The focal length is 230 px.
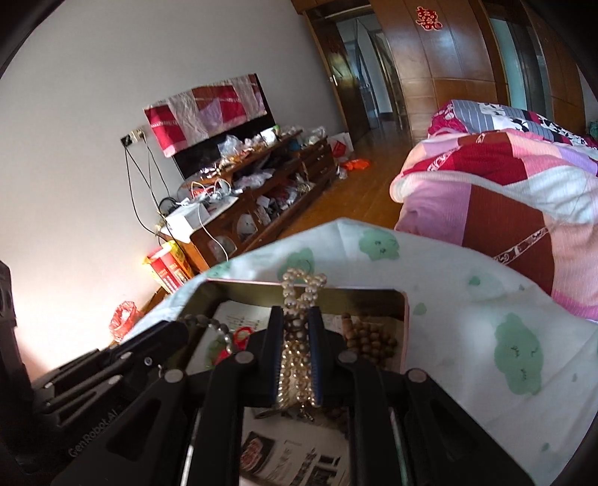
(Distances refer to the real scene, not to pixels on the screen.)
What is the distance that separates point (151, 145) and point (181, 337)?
147.5 centimetres

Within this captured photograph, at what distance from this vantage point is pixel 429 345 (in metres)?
0.143

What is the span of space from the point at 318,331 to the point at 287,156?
163.9 centimetres

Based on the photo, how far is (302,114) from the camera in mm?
2033

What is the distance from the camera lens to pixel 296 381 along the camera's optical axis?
116 millimetres

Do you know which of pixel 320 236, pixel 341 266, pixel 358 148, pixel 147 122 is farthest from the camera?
pixel 358 148

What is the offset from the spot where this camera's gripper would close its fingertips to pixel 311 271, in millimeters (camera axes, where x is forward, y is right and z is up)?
(117, 20, 18)

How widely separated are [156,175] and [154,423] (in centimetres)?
151.3

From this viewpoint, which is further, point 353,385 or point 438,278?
point 438,278

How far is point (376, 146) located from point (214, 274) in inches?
111.19

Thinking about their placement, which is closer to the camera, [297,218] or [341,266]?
[341,266]

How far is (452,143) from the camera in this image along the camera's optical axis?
1.718 ft

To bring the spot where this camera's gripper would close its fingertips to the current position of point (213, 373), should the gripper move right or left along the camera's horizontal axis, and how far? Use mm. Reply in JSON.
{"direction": "left", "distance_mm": 29}

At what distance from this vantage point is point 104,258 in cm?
103.2

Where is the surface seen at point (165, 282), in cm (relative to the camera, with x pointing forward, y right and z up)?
(117.5, -73.1, -15.8)

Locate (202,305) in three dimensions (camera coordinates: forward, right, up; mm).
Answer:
(230, -96, -54)

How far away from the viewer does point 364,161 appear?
2035 millimetres

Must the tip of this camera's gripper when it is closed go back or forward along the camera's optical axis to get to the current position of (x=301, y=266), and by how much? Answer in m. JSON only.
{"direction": "forward", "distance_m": 0.128}

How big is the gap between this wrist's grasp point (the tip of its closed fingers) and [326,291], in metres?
0.056

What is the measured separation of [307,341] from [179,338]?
0.081m

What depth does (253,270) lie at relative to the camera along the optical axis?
281mm

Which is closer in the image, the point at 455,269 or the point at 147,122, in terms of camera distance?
the point at 455,269

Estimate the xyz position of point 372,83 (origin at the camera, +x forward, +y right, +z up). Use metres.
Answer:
(3.182, 1.485, 3.174)

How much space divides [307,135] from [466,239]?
1.610 meters

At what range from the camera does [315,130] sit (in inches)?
63.23

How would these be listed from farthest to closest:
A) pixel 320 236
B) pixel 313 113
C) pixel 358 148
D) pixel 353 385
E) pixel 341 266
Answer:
pixel 358 148, pixel 313 113, pixel 320 236, pixel 341 266, pixel 353 385

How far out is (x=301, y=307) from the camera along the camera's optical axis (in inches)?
5.09
